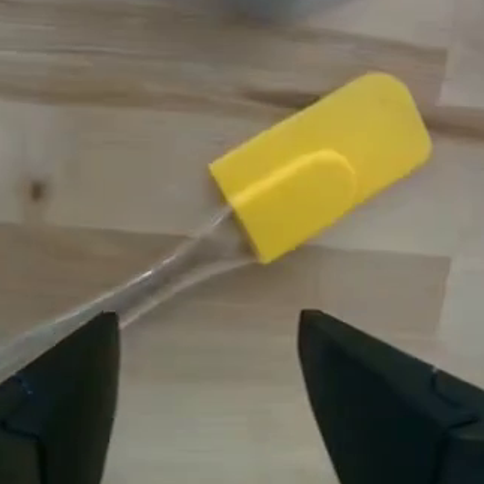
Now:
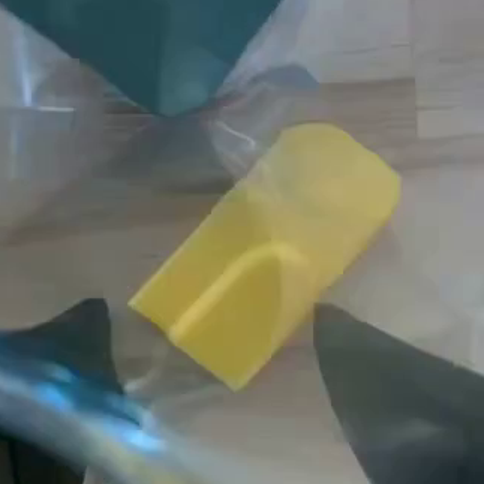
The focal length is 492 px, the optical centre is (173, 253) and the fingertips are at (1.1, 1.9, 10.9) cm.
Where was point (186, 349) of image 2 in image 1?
[242, 215]
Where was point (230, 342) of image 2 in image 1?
[280, 218]
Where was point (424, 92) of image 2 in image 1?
[451, 67]
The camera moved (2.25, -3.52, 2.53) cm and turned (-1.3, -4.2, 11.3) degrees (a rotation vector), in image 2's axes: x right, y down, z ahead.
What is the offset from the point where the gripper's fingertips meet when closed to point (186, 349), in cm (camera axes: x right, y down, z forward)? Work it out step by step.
Match in image 1: (242, 215)
Lens distortion: small
With the camera's turn undone = (242, 215) rotated by (1.3, 4.2, -11.3) degrees = (269, 187)
Disparity in y = 187 − 349 = -162 px
Pixels from centre = 187 − 253 = -66 px
Depth = (focal length × move down − pixels from centre × move ahead) / disparity = (492 × (-3.52) − (-66) × 2.53) / (-162) = (-1731.84 − (-166.98)) / (-162) = -1564.86 / (-162) = 9.7 cm
Right of the camera = (x − centre x) × depth / focal length = (186 − 173) × 9.7 / 492 = 0.3 cm
Down from the camera = (y − centre y) × depth / focal length = (349 − 253) × 9.7 / 492 = 1.9 cm
From the fingertips = (right, down, depth) − fingertips = (0.3, 1.9, 9.7) − (1.1, 1.9, 10.9) = (-0.8, 0.0, -1.2) cm
Would closing now pinch that exact spot? yes
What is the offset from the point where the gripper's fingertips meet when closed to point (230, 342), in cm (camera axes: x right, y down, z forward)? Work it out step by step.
Match in image 1: (280, 218)
Lens distortion: small
With the camera's turn undone = (280, 218) rotated by (1.3, 4.2, -11.3) degrees = (308, 182)
Disparity in y = 182 − 342 = -160 px
Pixels from centre = 182 − 253 = -71 px
Depth = (focal length × move down − pixels from centre × move ahead) / disparity = (492 × (-3.52) − (-71) × 2.53) / (-160) = (-1731.84 − (-179.63)) / (-160) = -1552.21 / (-160) = 9.7 cm
Right of the camera = (x − centre x) × depth / focal length = (230 − 173) × 9.7 / 492 = 1.1 cm
Down from the camera = (y − centre y) × depth / focal length = (342 − 253) × 9.7 / 492 = 1.8 cm
From the fingertips = (right, down, depth) − fingertips = (1.1, 1.8, 9.7) − (1.1, 1.9, 10.9) = (0.0, -0.1, -1.2) cm
Would closing now pinch that exact spot? yes
